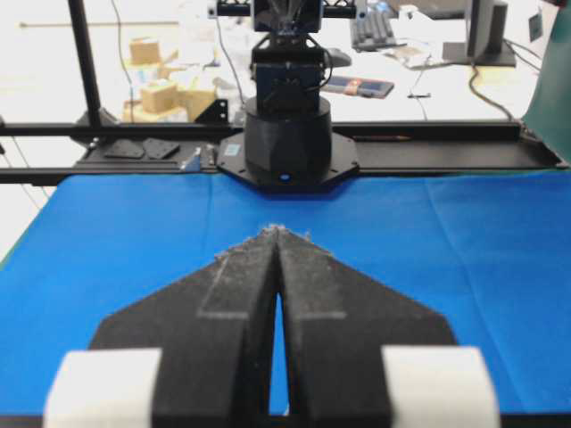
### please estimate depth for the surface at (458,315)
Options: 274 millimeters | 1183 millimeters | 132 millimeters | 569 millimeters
569 millimeters

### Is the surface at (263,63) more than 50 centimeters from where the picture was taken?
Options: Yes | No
Yes

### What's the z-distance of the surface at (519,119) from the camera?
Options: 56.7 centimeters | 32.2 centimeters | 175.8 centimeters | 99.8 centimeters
99.8 centimeters

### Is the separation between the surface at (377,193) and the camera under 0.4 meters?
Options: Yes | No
No

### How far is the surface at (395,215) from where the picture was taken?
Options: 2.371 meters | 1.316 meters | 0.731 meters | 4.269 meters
0.731 meters

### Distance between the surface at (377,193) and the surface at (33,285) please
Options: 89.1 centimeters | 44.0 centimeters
44.0 centimeters

